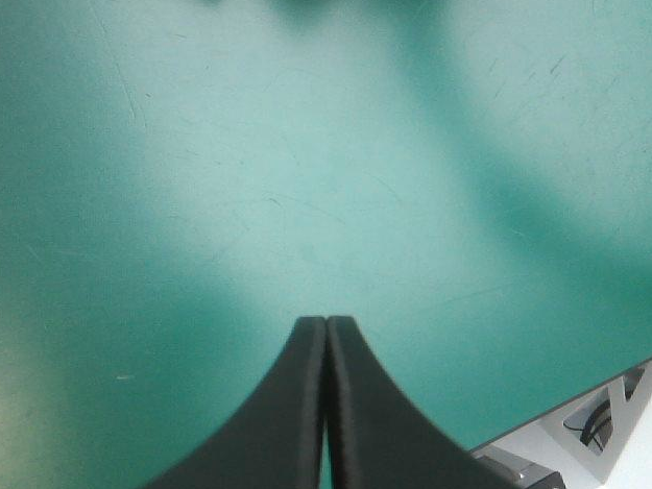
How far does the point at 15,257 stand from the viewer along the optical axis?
0.975 feet

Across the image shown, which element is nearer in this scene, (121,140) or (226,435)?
(226,435)

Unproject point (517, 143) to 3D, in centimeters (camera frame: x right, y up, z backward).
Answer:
(13.9, 7.3, -37.2)

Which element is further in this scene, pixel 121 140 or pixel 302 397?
pixel 121 140

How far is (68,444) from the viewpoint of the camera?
29.8cm

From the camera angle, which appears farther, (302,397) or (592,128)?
(592,128)

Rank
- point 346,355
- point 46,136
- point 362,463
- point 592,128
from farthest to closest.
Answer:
1. point 592,128
2. point 46,136
3. point 346,355
4. point 362,463

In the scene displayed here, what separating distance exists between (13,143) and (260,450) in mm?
302

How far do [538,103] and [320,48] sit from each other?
166 mm

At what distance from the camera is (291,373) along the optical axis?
0.09 metres

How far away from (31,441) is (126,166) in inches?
6.43

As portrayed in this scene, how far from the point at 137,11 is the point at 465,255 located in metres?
0.27

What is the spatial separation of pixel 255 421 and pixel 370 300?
0.27 meters

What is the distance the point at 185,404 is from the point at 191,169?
5.58 inches

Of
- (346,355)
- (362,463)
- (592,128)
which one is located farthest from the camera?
(592,128)

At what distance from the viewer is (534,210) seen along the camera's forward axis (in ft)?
1.22

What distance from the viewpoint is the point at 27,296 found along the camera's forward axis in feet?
0.98

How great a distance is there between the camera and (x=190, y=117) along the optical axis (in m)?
0.32

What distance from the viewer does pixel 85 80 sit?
0.31 meters

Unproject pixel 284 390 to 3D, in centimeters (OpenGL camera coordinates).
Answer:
(-0.7, -2.4, -8.5)

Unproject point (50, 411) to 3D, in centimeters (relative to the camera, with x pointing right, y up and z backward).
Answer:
(-15.4, -9.3, -29.7)

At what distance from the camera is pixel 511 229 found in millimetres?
367

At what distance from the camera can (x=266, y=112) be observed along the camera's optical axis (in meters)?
0.33
